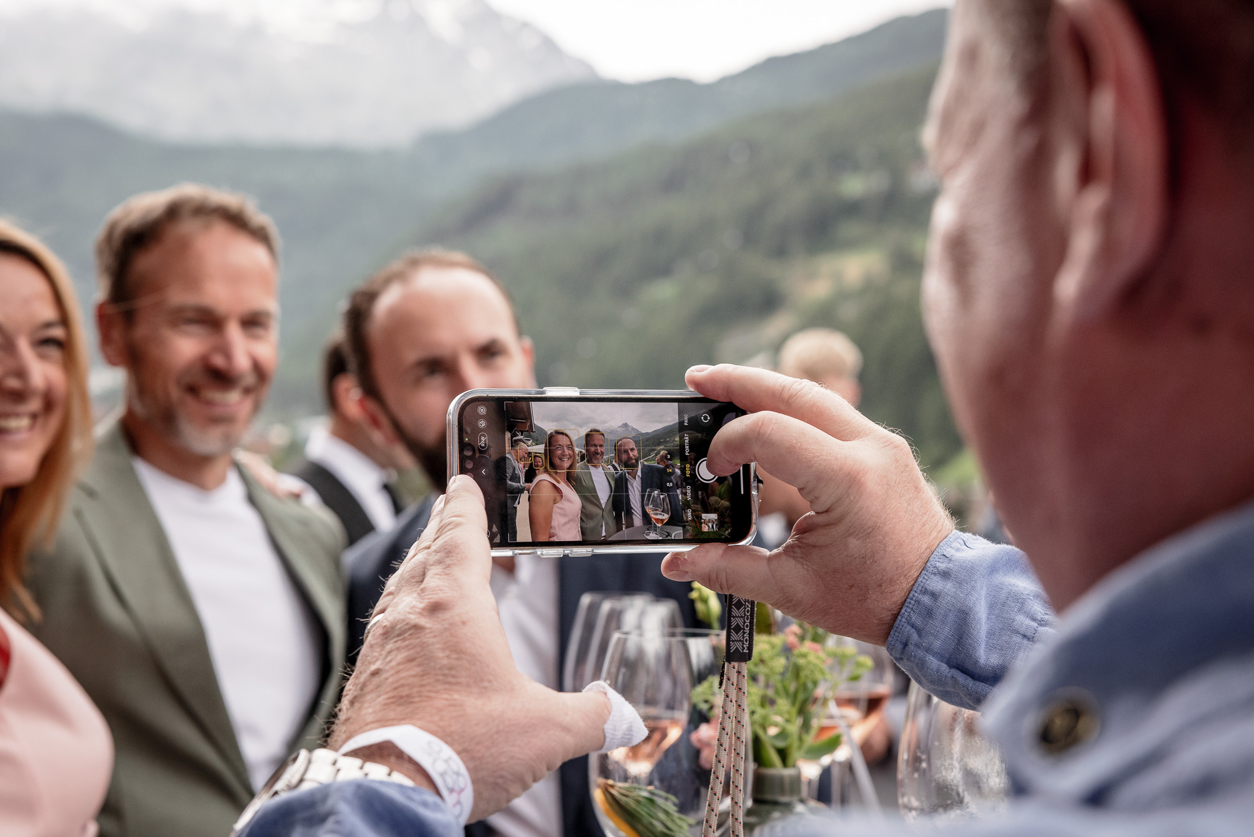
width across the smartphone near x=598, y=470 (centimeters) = 8.2
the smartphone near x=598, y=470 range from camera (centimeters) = 68.0
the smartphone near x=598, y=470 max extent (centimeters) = 15.6
